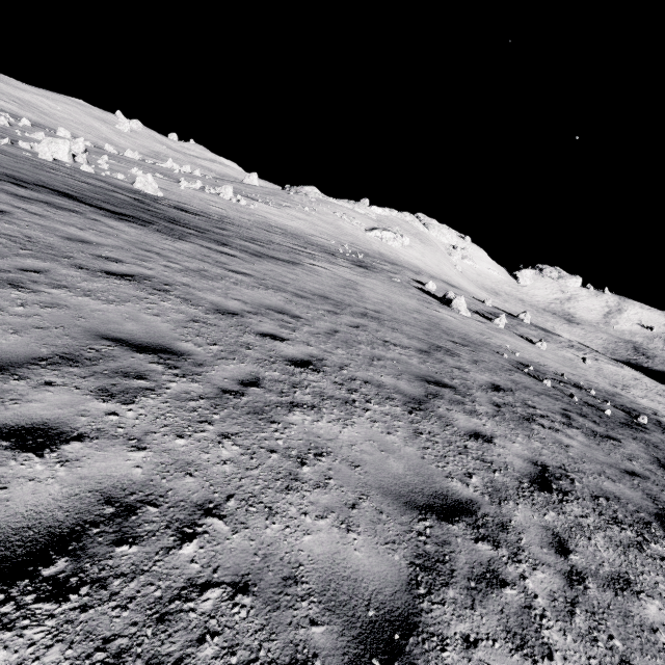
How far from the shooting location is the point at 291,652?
76.0 inches

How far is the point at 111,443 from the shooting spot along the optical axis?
280cm

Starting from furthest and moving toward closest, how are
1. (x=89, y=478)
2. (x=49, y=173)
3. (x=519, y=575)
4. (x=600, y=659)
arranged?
(x=49, y=173)
(x=519, y=575)
(x=600, y=659)
(x=89, y=478)

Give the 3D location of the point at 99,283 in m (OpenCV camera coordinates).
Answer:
(-4.09, -0.87, 5.83)

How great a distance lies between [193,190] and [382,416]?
119 ft

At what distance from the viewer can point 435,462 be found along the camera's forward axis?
4359mm

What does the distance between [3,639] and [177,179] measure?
43.6 meters

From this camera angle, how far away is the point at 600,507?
4.86m

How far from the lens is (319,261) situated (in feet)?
73.3

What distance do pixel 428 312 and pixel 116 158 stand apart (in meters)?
39.0

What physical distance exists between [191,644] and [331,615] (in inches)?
34.3

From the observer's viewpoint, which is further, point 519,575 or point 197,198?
point 197,198

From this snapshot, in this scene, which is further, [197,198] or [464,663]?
[197,198]

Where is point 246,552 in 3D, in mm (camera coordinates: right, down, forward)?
(-611, 1567, 2371)

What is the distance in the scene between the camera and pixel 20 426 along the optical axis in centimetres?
263

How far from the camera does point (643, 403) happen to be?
2105cm

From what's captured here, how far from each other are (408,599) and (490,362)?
11262mm

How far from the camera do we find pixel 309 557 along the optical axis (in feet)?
8.22

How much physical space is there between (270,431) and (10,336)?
9.87 feet

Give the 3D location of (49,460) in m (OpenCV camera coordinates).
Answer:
(-2.10, 0.95, 2.46)

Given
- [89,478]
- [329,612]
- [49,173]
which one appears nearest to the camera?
[329,612]

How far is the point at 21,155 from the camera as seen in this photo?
57.1 ft

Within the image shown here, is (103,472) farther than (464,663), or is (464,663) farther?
(103,472)
